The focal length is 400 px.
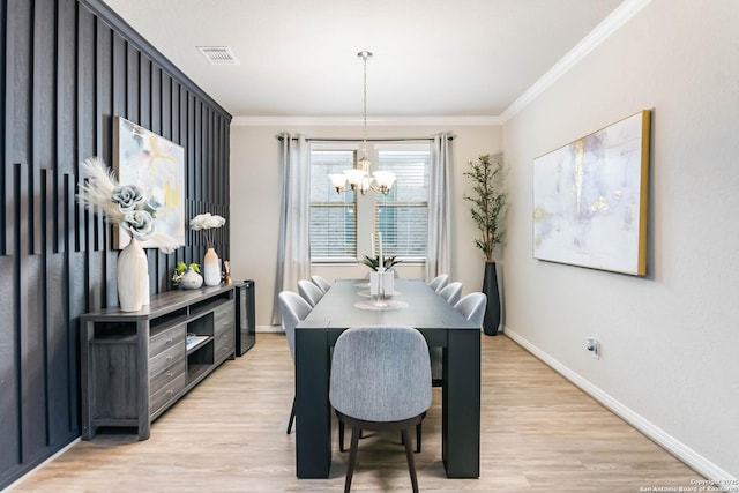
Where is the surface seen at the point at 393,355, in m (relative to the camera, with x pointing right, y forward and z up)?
(0.10, 1.72, -0.47)

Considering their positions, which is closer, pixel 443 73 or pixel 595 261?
pixel 595 261

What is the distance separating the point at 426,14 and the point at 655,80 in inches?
57.3

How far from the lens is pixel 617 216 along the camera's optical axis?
2.62m

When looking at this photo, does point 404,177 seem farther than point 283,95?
Yes

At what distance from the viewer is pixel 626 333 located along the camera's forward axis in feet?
8.56

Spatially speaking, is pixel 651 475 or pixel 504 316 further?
pixel 504 316

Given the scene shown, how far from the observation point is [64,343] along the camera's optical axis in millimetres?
2279

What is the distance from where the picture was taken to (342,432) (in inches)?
90.3

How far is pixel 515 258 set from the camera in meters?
4.62

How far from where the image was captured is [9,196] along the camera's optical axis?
6.33ft

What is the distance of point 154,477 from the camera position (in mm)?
2027

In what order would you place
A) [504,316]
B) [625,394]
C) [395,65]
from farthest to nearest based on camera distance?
[504,316] > [395,65] > [625,394]

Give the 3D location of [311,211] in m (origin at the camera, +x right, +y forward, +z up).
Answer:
(-0.76, 5.18, 0.45)

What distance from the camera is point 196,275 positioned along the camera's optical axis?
3.61 meters

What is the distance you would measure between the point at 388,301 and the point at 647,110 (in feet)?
6.48

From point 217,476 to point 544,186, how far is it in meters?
3.46

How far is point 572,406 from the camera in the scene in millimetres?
2826

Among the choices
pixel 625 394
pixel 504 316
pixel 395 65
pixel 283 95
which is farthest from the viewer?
pixel 504 316

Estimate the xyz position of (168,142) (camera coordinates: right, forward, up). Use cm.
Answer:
(-173, 340, 89)

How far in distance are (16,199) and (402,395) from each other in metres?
2.11

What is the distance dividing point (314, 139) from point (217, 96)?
123cm

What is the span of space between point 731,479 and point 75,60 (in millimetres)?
4123
